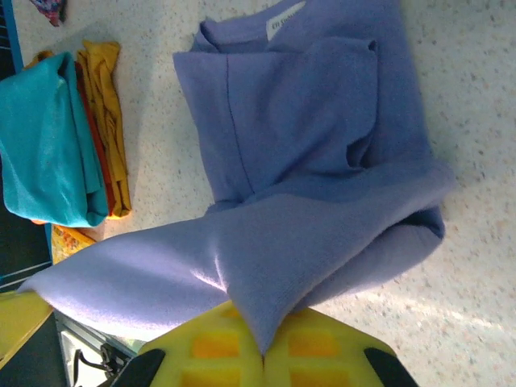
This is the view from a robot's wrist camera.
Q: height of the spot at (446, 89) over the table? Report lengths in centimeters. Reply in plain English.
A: Relative to the table, the height of the spot at (446, 89) is 0.0 cm.
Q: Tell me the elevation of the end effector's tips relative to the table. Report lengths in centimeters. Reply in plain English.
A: The tool tip's height over the table is 16.6 cm.
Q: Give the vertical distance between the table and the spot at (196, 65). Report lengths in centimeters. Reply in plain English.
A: The spot at (196, 65) is 1.5 cm above the table.
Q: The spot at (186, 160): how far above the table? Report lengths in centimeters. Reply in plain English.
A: The spot at (186, 160) is 0.0 cm above the table.
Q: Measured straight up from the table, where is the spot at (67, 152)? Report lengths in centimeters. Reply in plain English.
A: The spot at (67, 152) is 6.4 cm above the table.
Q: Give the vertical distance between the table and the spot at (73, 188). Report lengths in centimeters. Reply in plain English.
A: Measured up from the table, the spot at (73, 188) is at 6.4 cm.
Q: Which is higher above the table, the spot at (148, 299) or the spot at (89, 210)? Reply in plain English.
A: Of the spot at (148, 299) and the spot at (89, 210), the spot at (148, 299) is higher.
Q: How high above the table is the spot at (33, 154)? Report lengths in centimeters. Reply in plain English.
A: The spot at (33, 154) is 7.4 cm above the table.
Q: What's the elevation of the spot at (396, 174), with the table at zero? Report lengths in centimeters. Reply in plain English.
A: The spot at (396, 174) is 2.6 cm above the table.
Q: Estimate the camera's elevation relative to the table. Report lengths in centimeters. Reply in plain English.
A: The lens's height over the table is 23.4 cm.
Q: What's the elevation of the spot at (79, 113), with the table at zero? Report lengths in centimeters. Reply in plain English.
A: Relative to the table, the height of the spot at (79, 113) is 4.7 cm.
